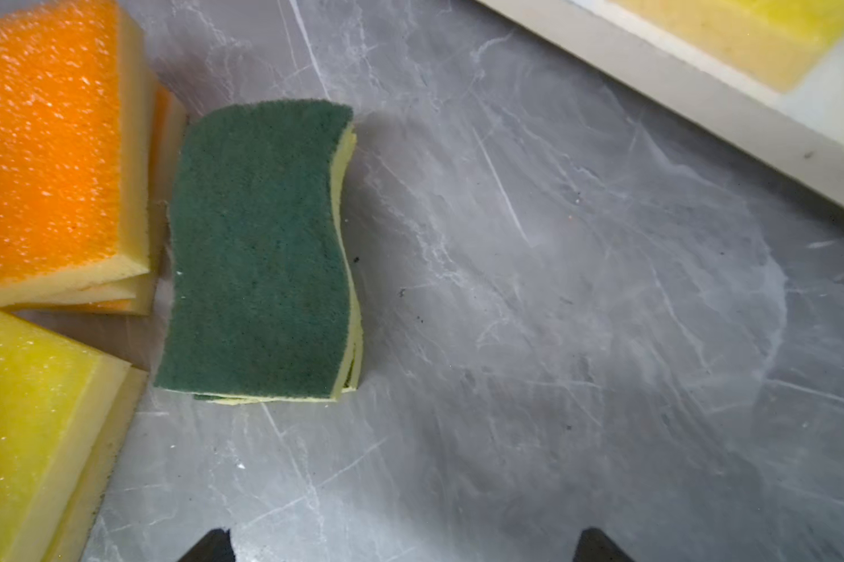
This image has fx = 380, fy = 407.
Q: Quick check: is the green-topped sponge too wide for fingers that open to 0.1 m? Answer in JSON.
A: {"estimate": false}
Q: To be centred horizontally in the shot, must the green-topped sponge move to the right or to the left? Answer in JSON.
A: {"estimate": "right"}
